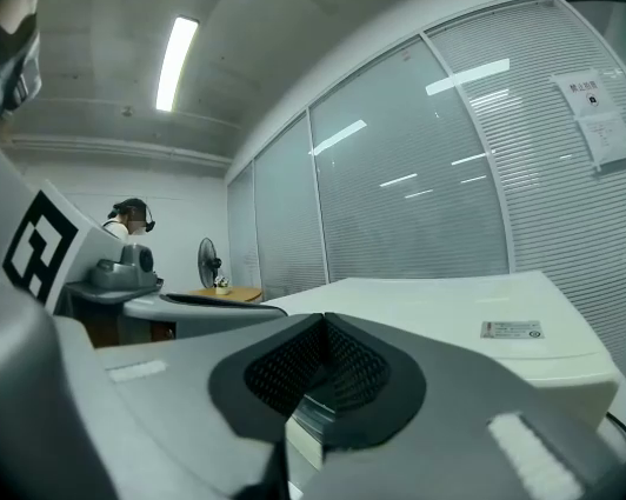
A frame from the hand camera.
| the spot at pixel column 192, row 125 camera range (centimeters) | 229 |
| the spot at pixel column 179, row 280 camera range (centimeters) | 240 |
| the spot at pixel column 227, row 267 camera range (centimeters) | 287 |
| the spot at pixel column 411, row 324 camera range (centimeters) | 15 |
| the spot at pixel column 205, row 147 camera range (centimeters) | 254 |
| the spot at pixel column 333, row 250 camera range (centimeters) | 123 |
